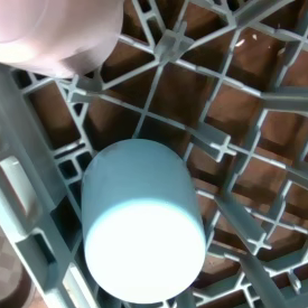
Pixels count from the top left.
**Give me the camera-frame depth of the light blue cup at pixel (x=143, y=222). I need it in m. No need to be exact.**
0.17 m.

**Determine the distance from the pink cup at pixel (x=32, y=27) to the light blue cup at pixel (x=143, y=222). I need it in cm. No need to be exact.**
9 cm.

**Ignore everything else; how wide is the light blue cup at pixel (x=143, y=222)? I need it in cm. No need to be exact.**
6 cm.

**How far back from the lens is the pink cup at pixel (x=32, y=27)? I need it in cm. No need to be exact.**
14 cm.

